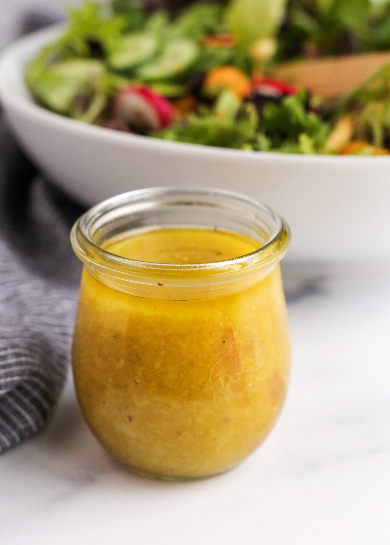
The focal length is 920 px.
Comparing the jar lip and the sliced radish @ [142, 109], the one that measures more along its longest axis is the jar lip.
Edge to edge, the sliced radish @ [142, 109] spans 2.2 centimeters.
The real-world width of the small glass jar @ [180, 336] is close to 6.3 centimeters.
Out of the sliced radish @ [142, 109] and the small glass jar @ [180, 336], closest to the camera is the small glass jar.
